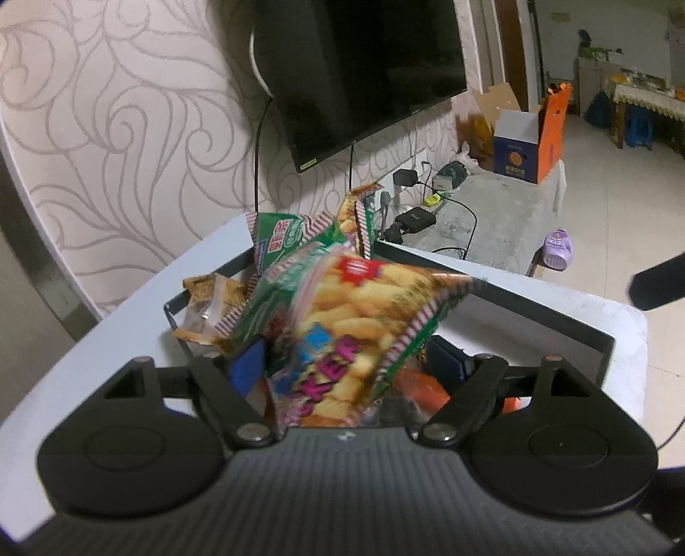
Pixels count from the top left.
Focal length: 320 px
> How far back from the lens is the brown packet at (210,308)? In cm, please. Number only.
22.2
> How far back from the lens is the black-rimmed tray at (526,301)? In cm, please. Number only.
17.5
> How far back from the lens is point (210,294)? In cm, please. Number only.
23.1
